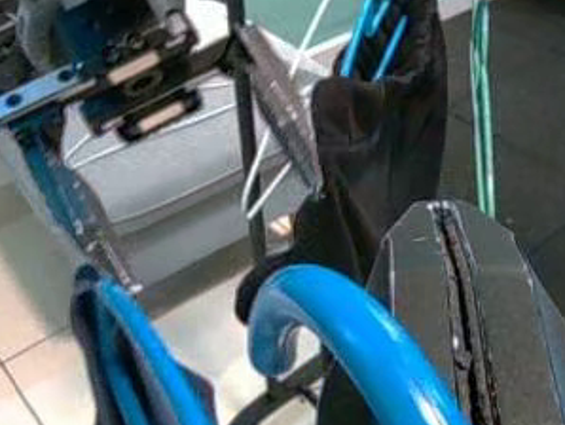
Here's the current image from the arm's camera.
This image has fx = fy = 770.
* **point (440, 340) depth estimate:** 3.0 inches
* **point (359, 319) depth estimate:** 2.7 inches
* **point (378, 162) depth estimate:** 22.8 inches
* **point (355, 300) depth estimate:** 2.8 inches
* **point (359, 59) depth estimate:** 25.2 inches
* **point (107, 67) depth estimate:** 12.0 inches
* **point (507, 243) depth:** 3.7 inches
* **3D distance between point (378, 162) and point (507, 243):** 19.3 inches
